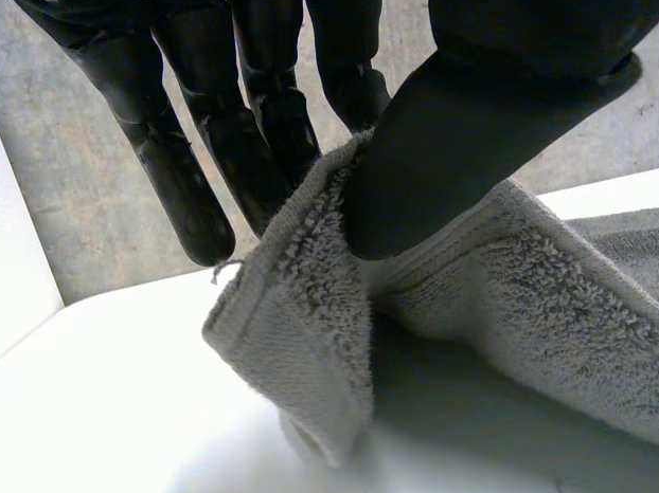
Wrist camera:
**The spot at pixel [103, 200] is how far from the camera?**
I'd estimate 60 cm.

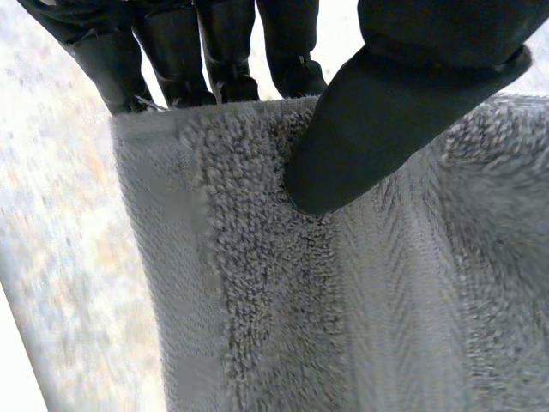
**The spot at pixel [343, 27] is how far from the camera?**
I'd estimate 80 cm.

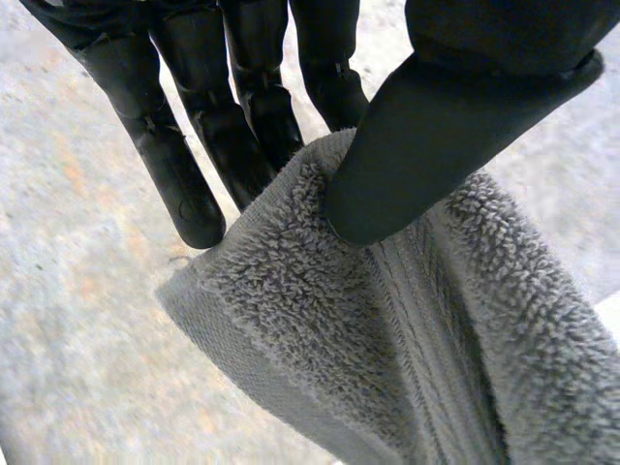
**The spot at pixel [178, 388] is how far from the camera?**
I'd estimate 57 cm.

